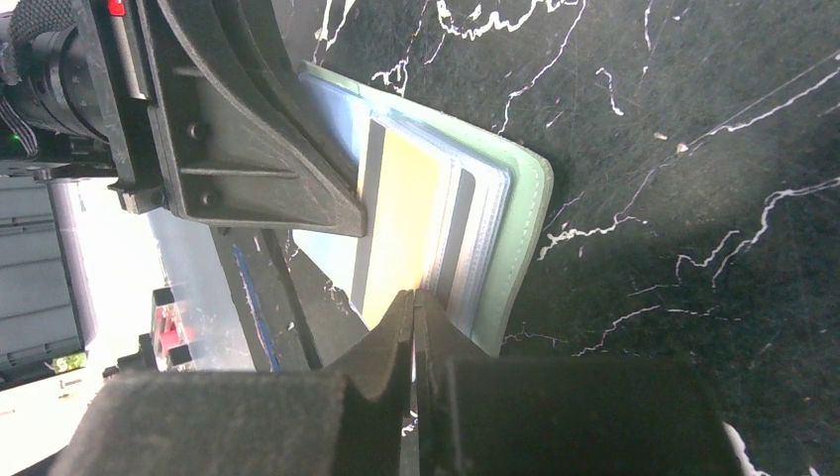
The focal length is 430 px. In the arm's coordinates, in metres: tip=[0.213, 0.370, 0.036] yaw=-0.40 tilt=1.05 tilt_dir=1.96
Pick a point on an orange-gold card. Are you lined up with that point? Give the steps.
Orange-gold card: pixel (406, 219)
Spot straight below the gripper: (449, 279)
Offset right in the picture ≈ -0.005 m
Offset up in the picture ≈ 0.024 m
Picture right, in the arm's axes = (cos(yaw), sin(yaw)) = (cos(-0.40), sin(-0.40)) = (0.921, -0.389)
Picture up, in the arm's axes = (-sin(yaw), cos(yaw)) = (0.389, 0.921)
Move = offset right × picture right + offset up × picture up = -0.005 × (0.921, -0.389) + 0.024 × (0.389, 0.921) = (0.005, 0.024) m
Goal = tip + move = (0.213, 0.370) + (0.005, 0.024) = (0.218, 0.394) m
Length of the move = √(0.005² + 0.024²) = 0.025 m
Lined up (within 0.02 m)? 0.025 ≥ 0.02, so no
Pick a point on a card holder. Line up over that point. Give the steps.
Card holder: pixel (525, 219)
Spot straight below the gripper: (449, 279)
Offset right in the picture ≈ 0.039 m
Offset up in the picture ≈ 0.029 m
Picture right, in the arm's axes = (cos(yaw), sin(yaw)) = (cos(-0.40), sin(-0.40)) = (0.921, -0.389)
Picture up, in the arm's axes = (-sin(yaw), cos(yaw)) = (0.389, 0.921)
Move = offset right × picture right + offset up × picture up = 0.039 × (0.921, -0.389) + 0.029 × (0.389, 0.921) = (0.047, 0.012) m
Goal = tip + move = (0.213, 0.370) + (0.047, 0.012) = (0.260, 0.382) m
Length of the move = √(0.047² + 0.012²) = 0.049 m
Lined up before moving (within 0.02 m)? 0.049 ≥ 0.02, so no
